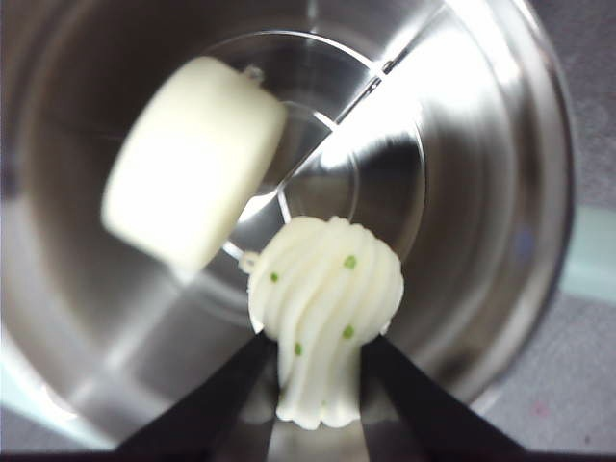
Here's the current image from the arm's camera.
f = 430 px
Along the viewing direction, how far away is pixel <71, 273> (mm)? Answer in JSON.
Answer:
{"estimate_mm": 136}
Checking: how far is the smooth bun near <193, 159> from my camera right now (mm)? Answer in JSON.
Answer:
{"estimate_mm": 119}
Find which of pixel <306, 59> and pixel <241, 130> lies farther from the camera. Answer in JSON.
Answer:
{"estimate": "pixel <306, 59>"}
